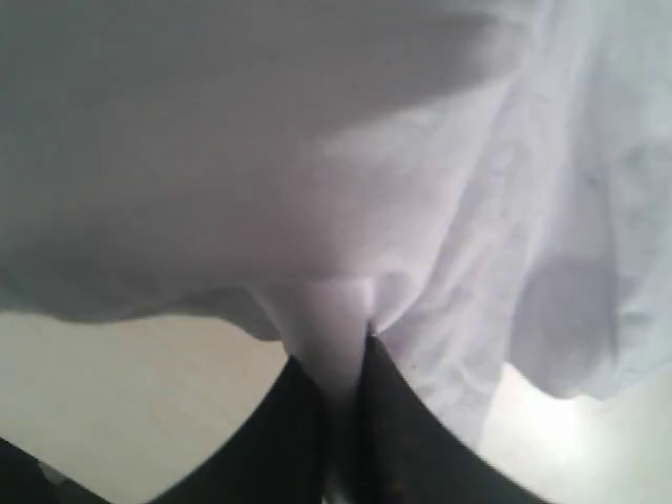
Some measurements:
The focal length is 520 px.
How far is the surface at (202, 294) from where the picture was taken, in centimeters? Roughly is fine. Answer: Maybe 16 cm.
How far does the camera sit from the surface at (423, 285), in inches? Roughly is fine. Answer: About 7 in from the camera.
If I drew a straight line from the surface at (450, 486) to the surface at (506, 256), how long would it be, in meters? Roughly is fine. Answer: That's roughly 0.12 m.
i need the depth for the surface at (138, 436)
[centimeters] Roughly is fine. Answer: The depth is 19 cm.
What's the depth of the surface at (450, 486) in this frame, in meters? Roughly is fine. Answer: That's 0.06 m.
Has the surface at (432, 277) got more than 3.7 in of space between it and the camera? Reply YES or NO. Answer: YES
